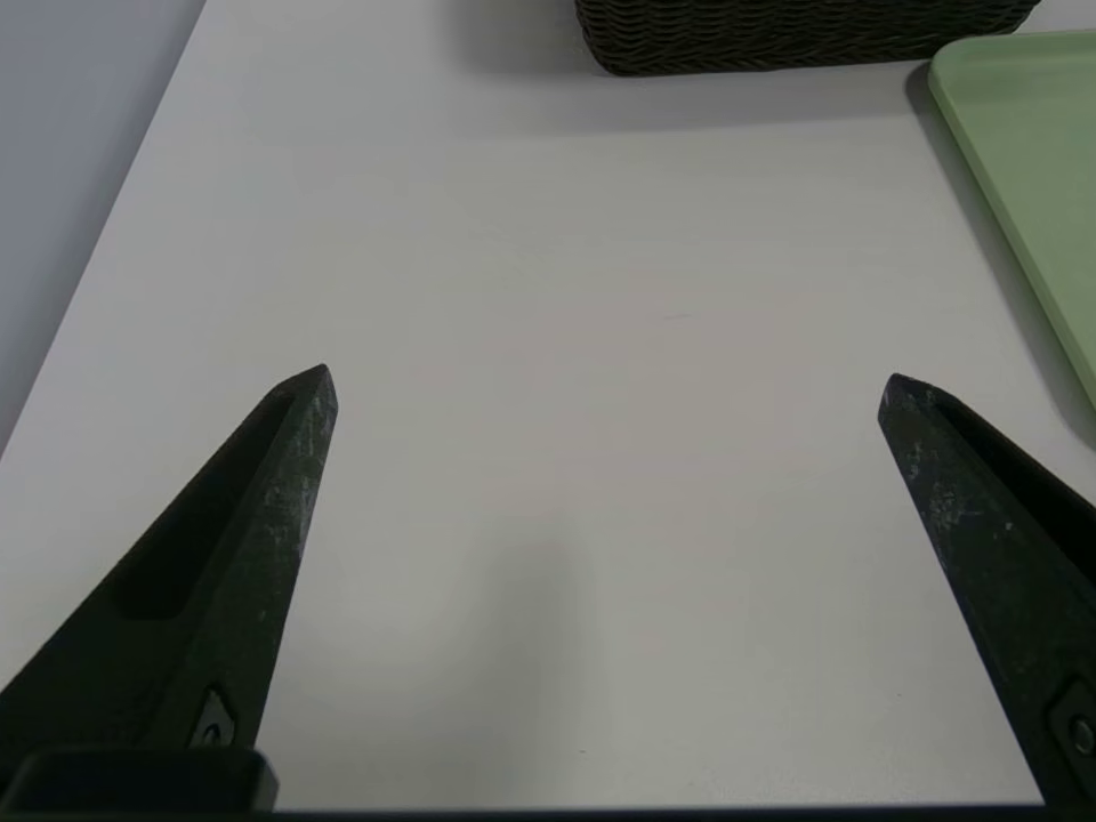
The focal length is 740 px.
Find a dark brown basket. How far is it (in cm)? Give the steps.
Location: (649, 35)
Endpoints: (585, 37), (964, 37)
Size in the image = 964 - 585 = 379 px
Actual size ≈ 20.3 cm
Depth = focal length × actual size / size in the image = 740 × 20.3 / 379 = 39.6 cm
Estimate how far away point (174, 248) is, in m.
0.356
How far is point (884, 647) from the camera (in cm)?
23.4
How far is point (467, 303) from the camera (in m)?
0.325
